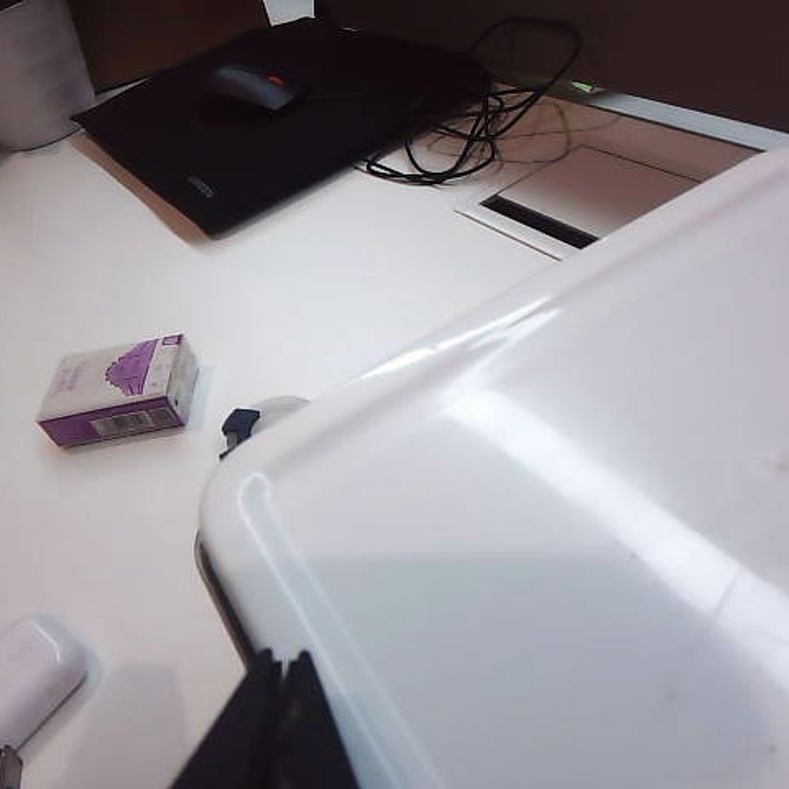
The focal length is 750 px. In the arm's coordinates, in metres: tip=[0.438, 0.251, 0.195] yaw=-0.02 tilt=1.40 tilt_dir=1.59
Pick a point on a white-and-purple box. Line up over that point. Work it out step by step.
White-and-purple box: at (117, 392)
Spot straight below the gripper: below the image
Error right in the image ≈ -0.156 m
Error up in the image ≈ 0.250 m
Image right, in the arm's axes = (cos(yaw), sin(yaw)) = (cos(-0.02), sin(-0.02)) = (1.000, -0.020)
Image up, in the arm's axes = (-sin(yaw), cos(yaw)) = (0.020, 1.000)
Move = error right × image right + error up × image up = -0.156 × (1.000, -0.020) + 0.250 × (0.020, 1.000) = (-0.151, 0.253) m
Goal = tip + move = (0.438, 0.251) + (-0.151, 0.253) = (0.287, 0.504) m
Length of the move = √((-0.151)² + 0.253²) = 0.295 m
Lined up before moving (within 0.02 m)? 0.295 ≥ 0.02, so no
